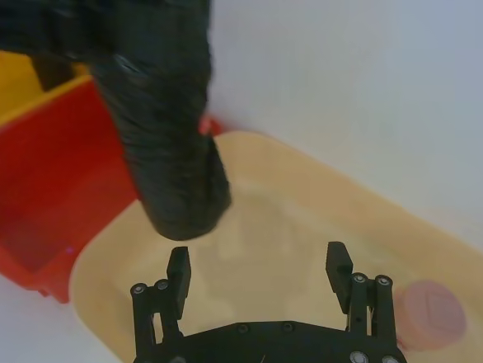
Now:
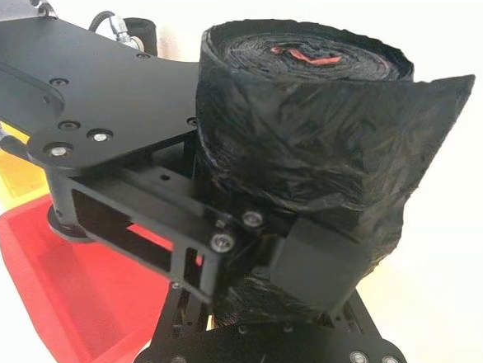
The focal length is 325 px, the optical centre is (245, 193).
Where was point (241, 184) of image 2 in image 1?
out of view
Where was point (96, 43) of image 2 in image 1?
out of view
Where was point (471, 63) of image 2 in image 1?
out of view
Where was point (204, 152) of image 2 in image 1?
out of view
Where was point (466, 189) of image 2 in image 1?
[332, 55]
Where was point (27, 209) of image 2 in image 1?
out of view
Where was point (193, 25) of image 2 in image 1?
out of view
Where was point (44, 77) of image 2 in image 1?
out of view
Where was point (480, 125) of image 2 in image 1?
out of view
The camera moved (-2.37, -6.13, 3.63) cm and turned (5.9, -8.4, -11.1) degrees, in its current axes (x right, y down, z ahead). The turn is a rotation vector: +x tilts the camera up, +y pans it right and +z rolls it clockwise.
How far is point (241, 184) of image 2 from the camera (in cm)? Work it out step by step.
Match in image 1: out of view, so can't triangulate
Depth by eye: about 8.1 cm
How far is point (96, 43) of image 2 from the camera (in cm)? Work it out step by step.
Match in image 1: out of view, so can't triangulate
Depth by eye: about 11.9 cm
